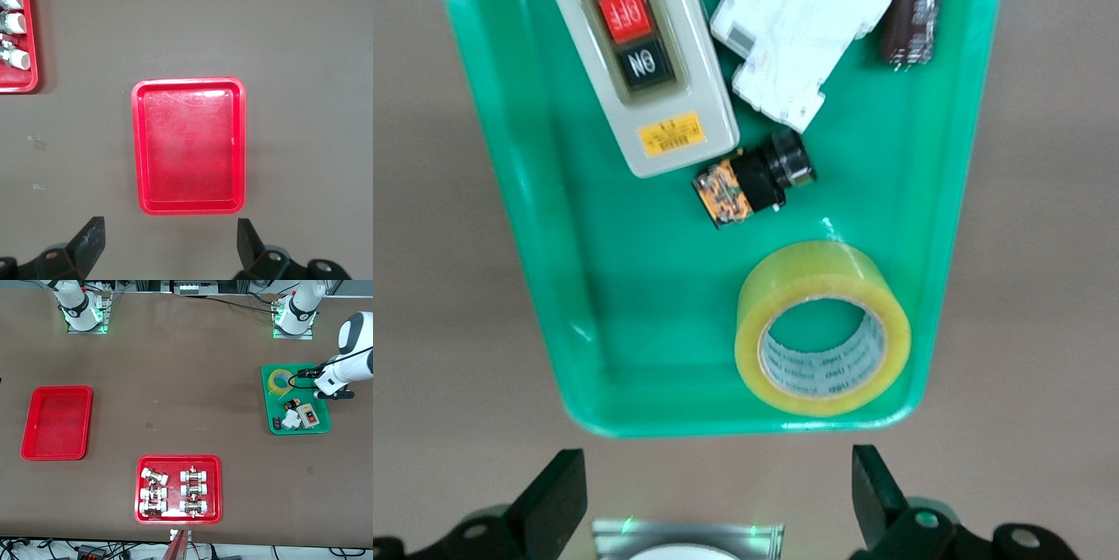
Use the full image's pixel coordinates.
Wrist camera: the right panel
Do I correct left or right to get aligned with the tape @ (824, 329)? Right.
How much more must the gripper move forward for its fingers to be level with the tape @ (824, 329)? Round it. 18 centimetres.
